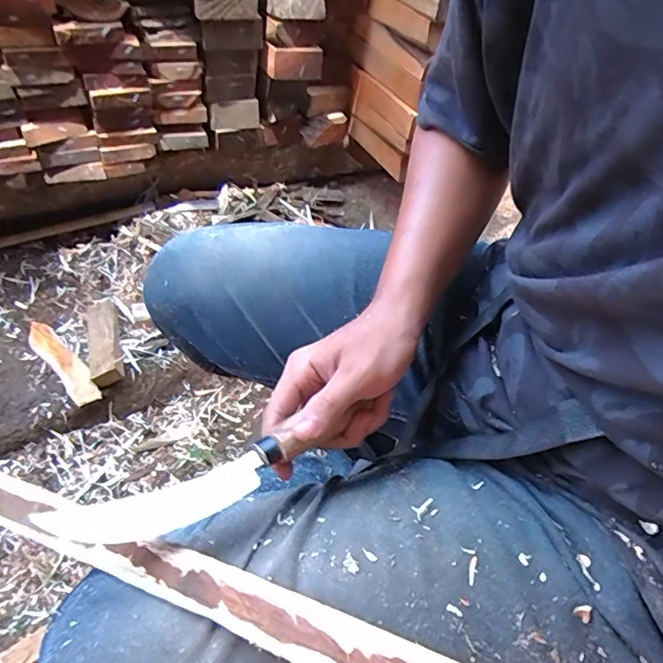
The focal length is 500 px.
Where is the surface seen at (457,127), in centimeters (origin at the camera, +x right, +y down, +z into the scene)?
(9.4, -15.2, 37.1)

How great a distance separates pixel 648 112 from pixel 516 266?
0.425ft

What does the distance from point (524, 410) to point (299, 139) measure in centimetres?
121.7

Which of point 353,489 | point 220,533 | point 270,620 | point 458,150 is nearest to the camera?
point 270,620

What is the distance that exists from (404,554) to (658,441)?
0.14m

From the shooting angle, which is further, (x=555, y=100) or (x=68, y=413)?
(x=68, y=413)

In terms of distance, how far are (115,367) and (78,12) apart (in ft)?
2.19

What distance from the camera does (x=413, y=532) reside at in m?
0.29

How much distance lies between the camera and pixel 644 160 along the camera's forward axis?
20.9 cm

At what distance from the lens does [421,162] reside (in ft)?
1.26

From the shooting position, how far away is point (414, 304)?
1.113 feet

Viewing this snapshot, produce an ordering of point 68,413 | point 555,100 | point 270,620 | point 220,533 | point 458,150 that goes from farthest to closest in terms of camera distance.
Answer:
point 68,413
point 458,150
point 220,533
point 555,100
point 270,620

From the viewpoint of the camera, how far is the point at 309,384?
320 mm

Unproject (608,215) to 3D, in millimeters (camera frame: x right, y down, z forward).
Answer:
(132, -55, 237)

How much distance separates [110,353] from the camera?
3.328 feet

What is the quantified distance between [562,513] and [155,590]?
0.752 feet

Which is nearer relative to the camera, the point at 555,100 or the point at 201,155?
the point at 555,100

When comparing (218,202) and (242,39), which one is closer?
(242,39)

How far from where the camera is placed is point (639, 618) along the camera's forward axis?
259mm

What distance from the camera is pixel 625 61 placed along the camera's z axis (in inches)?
7.98

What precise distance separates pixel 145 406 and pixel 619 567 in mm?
970

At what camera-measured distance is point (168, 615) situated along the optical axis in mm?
240

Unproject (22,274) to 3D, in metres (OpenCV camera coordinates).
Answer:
(-0.733, -0.134, 1.184)
